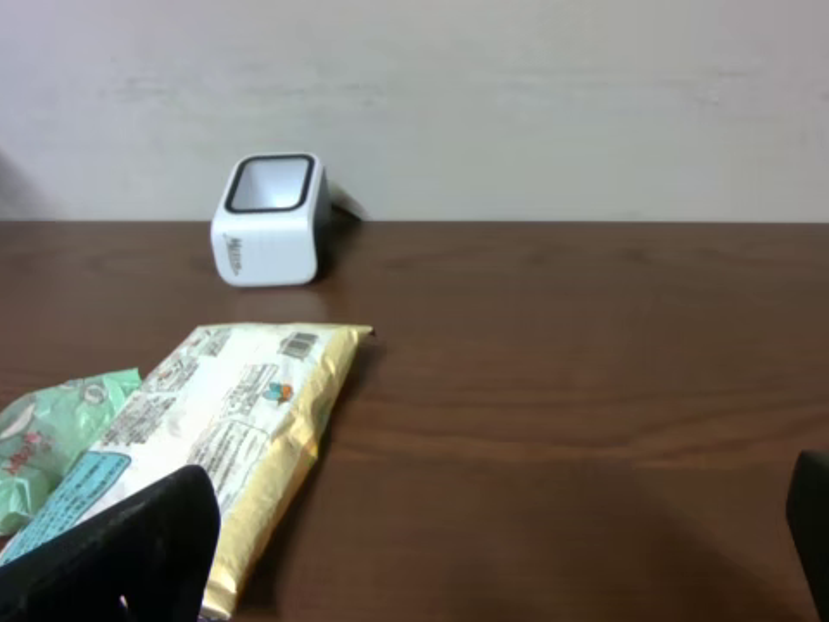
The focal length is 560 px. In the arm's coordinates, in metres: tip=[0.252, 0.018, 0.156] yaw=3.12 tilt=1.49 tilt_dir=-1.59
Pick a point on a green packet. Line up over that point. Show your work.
Green packet: pixel (7, 467)
Spot straight below the gripper: below the picture
Gap right in the picture ≈ -0.244 m
Gap up in the picture ≈ 0.133 m
Picture right, in the arm's axes = (cos(yaw), sin(yaw)) = (cos(3.12), sin(3.12)) = (-1.000, 0.022)
Picture up, in the arm's axes = (-sin(yaw), cos(yaw)) = (-0.022, -1.000)
Move = gap right × picture right + gap up × picture up = -0.244 × (-1.000, 0.022) + 0.133 × (-0.022, -1.000) = (0.241, -0.138) m
Target = tip + move = (0.252, 0.018) + (0.241, -0.138) = (0.493, -0.120) m
Distance to move = √(0.241² + (-0.138)²) = 0.278 m
Lined up before the move (within 0.02 m)? 0.278 ≥ 0.02, so no
